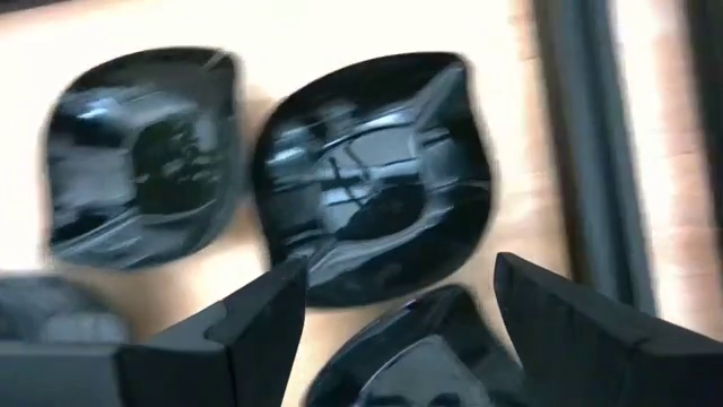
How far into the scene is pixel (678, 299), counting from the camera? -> The depth is 5.5 inches.
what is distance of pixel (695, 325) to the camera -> Roughly 5.4 inches from the viewpoint.
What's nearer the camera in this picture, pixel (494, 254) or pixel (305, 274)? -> Looks like pixel (305, 274).
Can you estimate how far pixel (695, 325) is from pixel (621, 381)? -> Estimated: 4.5 inches.
